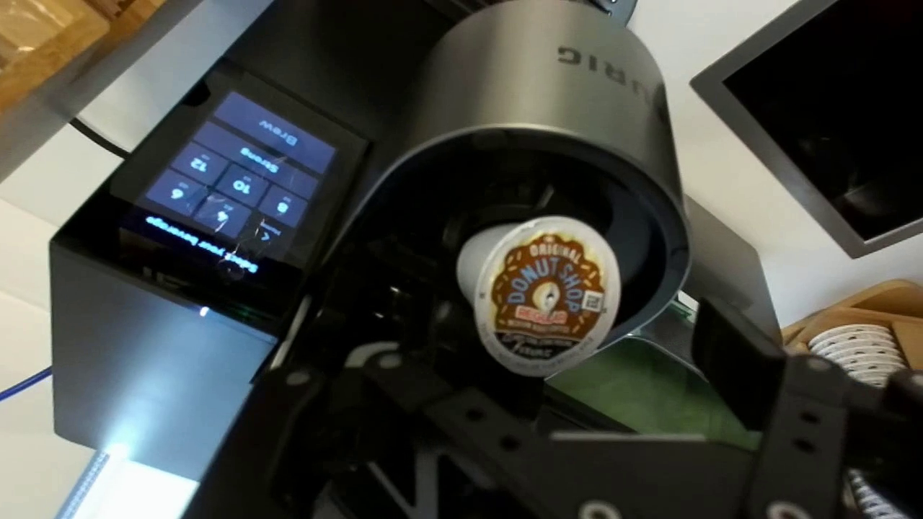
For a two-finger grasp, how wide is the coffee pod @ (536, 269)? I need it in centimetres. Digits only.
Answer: 4.9
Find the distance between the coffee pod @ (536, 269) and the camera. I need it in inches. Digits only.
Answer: 6.4
